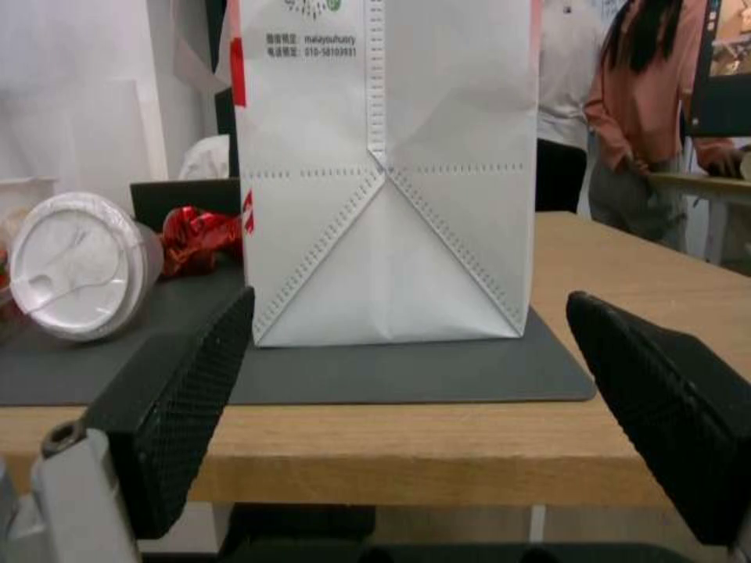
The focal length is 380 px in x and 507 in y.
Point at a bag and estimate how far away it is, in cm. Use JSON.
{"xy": [387, 112], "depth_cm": 24.7}
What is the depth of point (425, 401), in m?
0.204
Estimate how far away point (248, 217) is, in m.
0.254
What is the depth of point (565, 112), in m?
1.900
